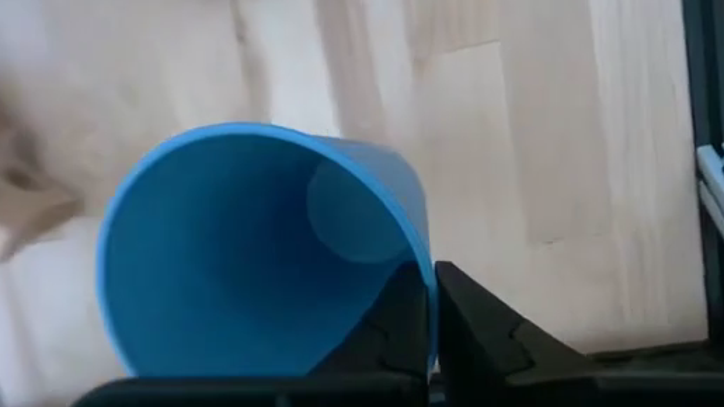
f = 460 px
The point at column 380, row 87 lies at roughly 9.5 inches from the camera.
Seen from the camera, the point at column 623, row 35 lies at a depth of 8.6 inches.
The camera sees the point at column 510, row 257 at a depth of 9.6 inches.
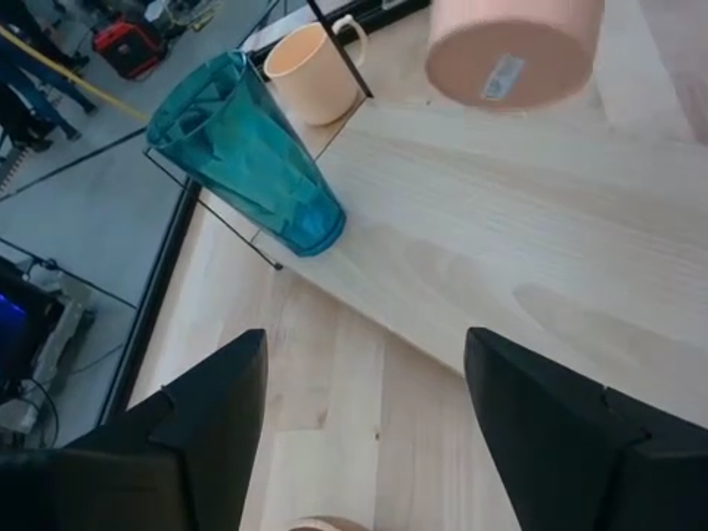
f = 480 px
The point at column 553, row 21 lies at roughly 5.7 inches from the camera.
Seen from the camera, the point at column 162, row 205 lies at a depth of 95.6 inches.
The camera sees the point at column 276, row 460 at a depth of 14.5 inches.
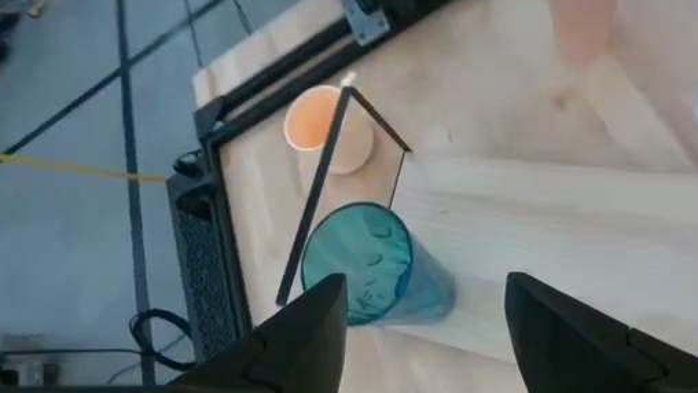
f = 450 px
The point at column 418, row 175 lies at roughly 19.4 inches from the camera.
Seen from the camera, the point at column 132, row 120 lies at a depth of 95.6 inches.
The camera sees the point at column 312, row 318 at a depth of 3.1 inches.
